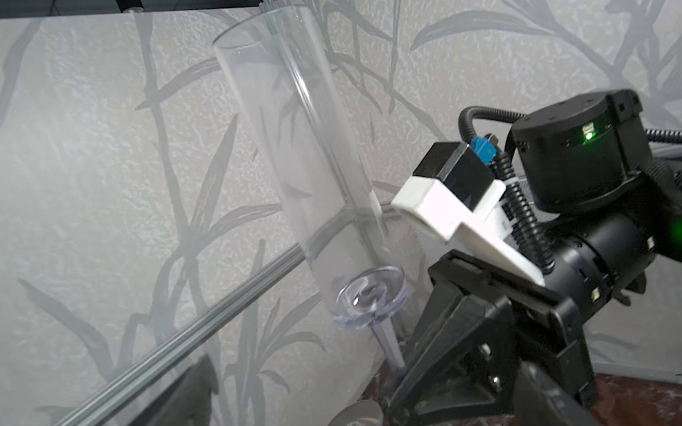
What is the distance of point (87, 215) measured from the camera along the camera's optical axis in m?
0.609

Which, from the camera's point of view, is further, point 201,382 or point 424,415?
point 424,415

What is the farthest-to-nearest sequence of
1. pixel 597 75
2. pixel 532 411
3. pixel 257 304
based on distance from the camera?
pixel 257 304 > pixel 597 75 > pixel 532 411

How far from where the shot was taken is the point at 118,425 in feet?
2.018

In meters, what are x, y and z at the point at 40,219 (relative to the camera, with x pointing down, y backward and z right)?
(0.005, -0.569, -0.456)

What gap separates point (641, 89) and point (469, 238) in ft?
1.822

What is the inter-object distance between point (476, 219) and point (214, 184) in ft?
2.215

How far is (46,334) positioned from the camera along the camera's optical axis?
0.565 meters

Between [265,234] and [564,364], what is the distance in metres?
0.720

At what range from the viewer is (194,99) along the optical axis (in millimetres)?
751

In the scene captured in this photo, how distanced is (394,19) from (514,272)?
0.662m

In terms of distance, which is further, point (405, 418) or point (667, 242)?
point (667, 242)

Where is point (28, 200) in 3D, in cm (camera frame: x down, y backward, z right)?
(-2.1, -56.1, -46.9)

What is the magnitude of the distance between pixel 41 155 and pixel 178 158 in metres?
0.204

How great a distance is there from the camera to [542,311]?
0.182 m

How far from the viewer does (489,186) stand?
0.613 feet

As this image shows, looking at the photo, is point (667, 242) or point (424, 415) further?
point (667, 242)

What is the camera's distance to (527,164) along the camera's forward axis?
0.233m

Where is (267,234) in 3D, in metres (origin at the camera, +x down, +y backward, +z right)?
(0.043, -0.843, -0.169)

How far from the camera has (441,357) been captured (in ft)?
0.637

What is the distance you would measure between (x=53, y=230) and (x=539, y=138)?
0.681 meters

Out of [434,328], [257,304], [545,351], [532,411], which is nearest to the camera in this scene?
[532,411]

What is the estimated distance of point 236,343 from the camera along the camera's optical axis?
766 millimetres
